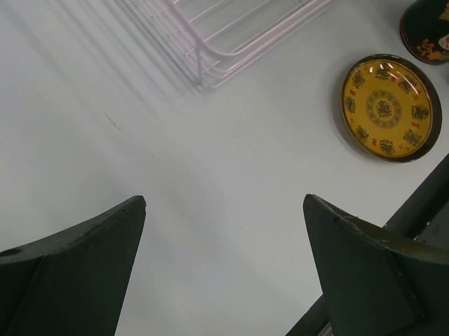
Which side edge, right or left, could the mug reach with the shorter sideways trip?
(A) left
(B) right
B
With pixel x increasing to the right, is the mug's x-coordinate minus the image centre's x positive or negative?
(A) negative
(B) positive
B
